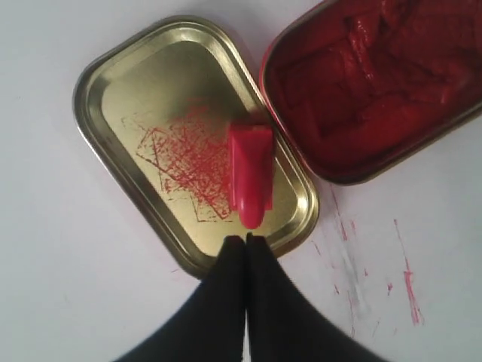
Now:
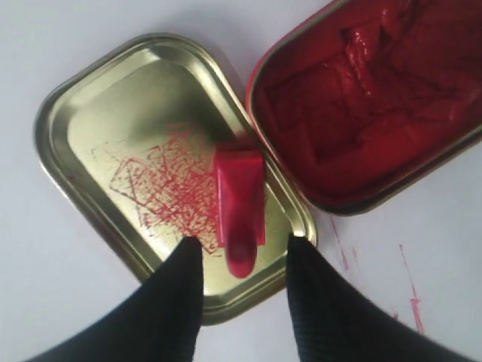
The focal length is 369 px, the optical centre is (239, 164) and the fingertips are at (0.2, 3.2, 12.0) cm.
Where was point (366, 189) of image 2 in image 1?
[364, 163]
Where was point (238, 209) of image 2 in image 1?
[249, 176]
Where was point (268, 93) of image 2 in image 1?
[278, 73]
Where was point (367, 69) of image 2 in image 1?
[368, 54]
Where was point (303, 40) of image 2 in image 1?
[311, 25]
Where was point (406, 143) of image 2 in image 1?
[402, 123]
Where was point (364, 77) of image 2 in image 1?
[364, 61]
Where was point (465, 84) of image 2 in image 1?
[455, 72]
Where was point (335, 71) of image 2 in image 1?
[339, 55]
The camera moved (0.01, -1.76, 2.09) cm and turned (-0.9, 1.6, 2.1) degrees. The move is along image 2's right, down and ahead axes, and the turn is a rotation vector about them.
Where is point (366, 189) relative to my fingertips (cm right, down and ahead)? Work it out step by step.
In image 1: (364, 163)
Lens distortion: small
Corrected for the turn = (364, 163) rotated by (0.9, -1.6, -2.1) degrees = (352, 153)
Parallax in y = 153 - 189 = -36 px
Pixels from centre = 153 - 164 = -11 px
Depth = (focal length * move down - pixels from centre * move ahead) / parallax = (369 * (-1.76) - (-11) * 2.09) / (-36) = (-649.44 - (-22.99)) / (-36) = -626.45 / (-36) = 17.4 cm
Right of the camera = (x - centre x) * depth / focal length = (366 - 239) * 17.4 / 369 = 6.0 cm
Down from the camera = (y - centre y) * depth / focal length = (189 - 164) * 17.4 / 369 = 1.2 cm
Offset = (right, down, depth) - fingertips = (6.0, 1.2, 17.4) - (0.2, 3.2, 12.0) = (5.8, -2.0, 5.4) cm
Is that point where the fingertips would close? no
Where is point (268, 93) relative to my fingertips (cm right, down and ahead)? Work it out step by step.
In image 1: (278, 73)
Lens distortion: small
Corrected for the turn = (278, 73) rotated by (0.9, -1.6, -2.1) degrees = (264, 66)
Parallax in y = 66 - 93 = -27 px
Pixels from centre = 66 - 164 = -98 px
Depth = (focal length * move down - pixels from centre * move ahead) / parallax = (369 * (-1.76) - (-98) * 2.09) / (-27) = (-649.44 - (-204.82)) / (-27) = -444.62 / (-27) = 16.5 cm
Right of the camera = (x - centre x) * depth / focal length = (268 - 239) * 16.5 / 369 = 1.3 cm
Down from the camera = (y - centre y) * depth / focal length = (93 - 164) * 16.5 / 369 = -3.2 cm
Offset = (right, down, depth) - fingertips = (1.3, -3.2, 16.5) - (0.2, 3.2, 12.0) = (1.1, -6.4, 4.5) cm
Is that point where the fingertips would close? no
